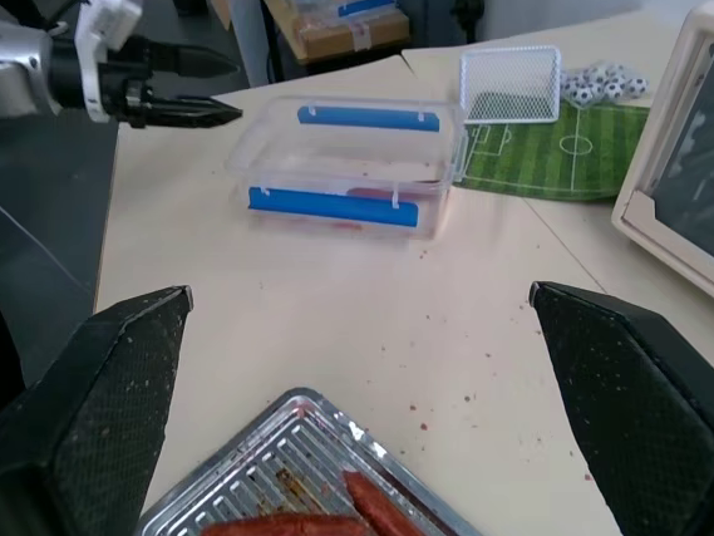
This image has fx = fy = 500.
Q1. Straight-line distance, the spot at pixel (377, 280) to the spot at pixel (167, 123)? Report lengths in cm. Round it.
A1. 21 cm

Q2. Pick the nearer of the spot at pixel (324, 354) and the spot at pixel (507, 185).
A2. the spot at pixel (324, 354)

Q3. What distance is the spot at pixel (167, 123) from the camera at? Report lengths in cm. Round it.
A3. 40 cm

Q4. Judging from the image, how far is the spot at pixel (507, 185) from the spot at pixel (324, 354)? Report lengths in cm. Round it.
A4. 24 cm

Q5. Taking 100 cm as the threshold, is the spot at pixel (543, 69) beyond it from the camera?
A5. no

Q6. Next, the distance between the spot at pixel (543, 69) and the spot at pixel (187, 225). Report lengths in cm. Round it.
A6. 42 cm

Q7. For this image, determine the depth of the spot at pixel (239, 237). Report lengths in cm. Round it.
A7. 44 cm

